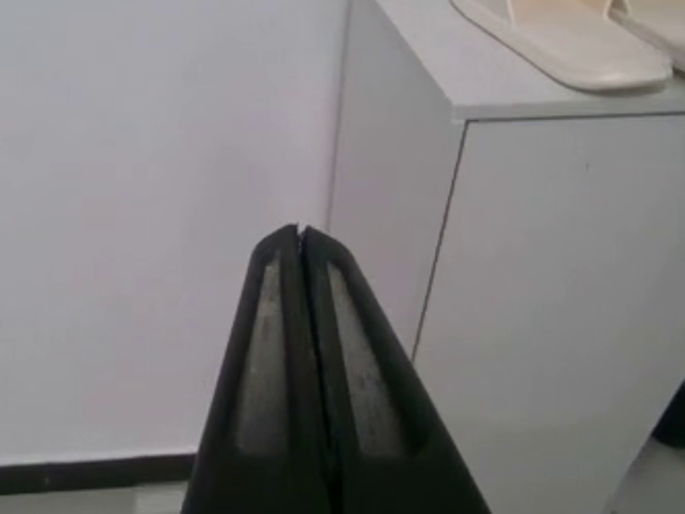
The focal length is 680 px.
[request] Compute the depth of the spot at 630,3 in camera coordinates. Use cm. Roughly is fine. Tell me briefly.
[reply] The estimated depth of the spot at 630,3 from the camera is 56cm.
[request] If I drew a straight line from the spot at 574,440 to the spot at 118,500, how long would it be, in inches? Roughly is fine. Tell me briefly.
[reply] The real-world distance between the spot at 574,440 and the spot at 118,500 is approximately 27in.
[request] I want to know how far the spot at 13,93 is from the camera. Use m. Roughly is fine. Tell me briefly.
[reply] In this image, the depth of the spot at 13,93 is roughly 0.65m.
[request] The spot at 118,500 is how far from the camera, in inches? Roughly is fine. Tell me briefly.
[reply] The estimated depth of the spot at 118,500 from the camera is 40in.
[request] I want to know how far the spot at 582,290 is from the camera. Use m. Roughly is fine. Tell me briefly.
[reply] The spot at 582,290 appears at a camera distance of 0.56m.
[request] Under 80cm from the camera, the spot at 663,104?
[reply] yes
